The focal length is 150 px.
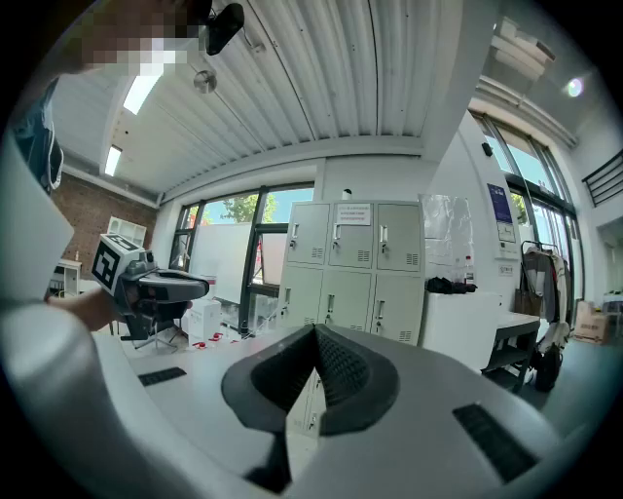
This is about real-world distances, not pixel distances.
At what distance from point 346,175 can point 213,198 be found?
103.72 inches

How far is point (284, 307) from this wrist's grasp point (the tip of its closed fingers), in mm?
936

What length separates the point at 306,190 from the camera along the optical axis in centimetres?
202.1

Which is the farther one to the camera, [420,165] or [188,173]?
[188,173]

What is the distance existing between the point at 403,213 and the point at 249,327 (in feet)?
7.106

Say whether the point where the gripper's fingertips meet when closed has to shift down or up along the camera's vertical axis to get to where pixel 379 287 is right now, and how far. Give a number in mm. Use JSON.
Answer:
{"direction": "down", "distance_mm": 174}

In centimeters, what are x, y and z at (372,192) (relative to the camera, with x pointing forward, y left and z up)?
(144.7, -63.1, 60.1)

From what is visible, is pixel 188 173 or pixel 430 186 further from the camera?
pixel 188 173

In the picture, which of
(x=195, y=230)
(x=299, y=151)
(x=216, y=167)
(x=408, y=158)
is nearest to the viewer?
(x=408, y=158)

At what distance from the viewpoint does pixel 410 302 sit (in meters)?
0.746

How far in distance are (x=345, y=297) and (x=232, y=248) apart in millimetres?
1998

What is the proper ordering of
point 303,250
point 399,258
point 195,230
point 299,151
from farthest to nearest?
point 195,230 → point 299,151 → point 303,250 → point 399,258

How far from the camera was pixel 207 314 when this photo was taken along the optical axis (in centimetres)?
141.1

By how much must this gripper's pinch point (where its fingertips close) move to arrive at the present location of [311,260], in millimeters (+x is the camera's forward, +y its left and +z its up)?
(865, 7, -25)

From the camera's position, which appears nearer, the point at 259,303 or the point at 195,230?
the point at 259,303

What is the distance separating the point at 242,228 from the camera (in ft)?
7.130

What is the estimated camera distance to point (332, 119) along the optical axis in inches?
51.96

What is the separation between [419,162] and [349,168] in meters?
0.847

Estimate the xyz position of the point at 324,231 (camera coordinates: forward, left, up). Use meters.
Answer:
(0.987, -0.079, 0.118)

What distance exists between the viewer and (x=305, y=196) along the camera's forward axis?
200.6 centimetres

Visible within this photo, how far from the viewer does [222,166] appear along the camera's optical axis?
6.954ft

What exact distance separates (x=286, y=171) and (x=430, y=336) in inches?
87.37

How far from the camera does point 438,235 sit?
33.03 inches

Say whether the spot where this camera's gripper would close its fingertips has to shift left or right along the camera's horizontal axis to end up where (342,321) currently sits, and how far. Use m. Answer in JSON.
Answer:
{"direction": "right", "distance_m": 0.184}

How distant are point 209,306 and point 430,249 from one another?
2205 millimetres

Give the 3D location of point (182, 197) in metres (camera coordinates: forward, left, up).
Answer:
(2.594, 2.973, 1.175)

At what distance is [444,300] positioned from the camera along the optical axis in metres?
0.641
